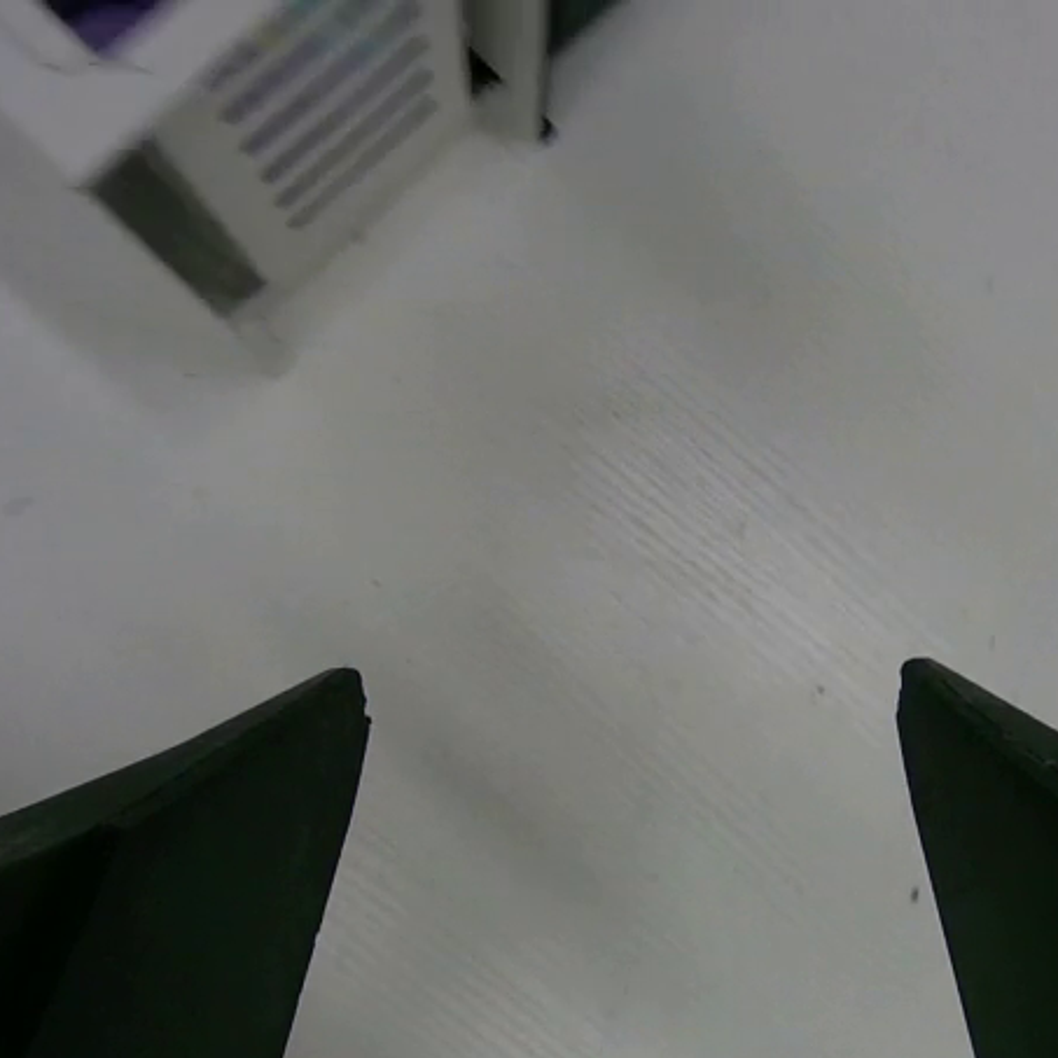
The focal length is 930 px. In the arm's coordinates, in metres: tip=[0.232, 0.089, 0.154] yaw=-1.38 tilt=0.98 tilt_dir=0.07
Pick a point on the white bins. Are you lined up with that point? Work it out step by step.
White bins: at (218, 120)
Going straight down, the gripper lands at: (571, 674)
Offset right in the image ≈ -0.074 m
Offset up in the image ≈ 0.107 m
Image right, in the arm's axes = (cos(yaw), sin(yaw)) = (cos(-1.38), sin(-1.38)) = (0.190, -0.982)
Image up, in the arm's axes = (-sin(yaw), cos(yaw)) = (0.982, 0.190)
Move = offset right × image right + offset up × image up = -0.074 × (0.190, -0.982) + 0.107 × (0.982, 0.190) = (0.091, 0.093) m
Goal = tip + move = (0.232, 0.089) + (0.091, 0.093) = (0.323, 0.182) m
Distance to move = √(0.091² + 0.093²) = 0.130 m
Lined up (within 0.02 m)? 0.130 ≥ 0.02, so no
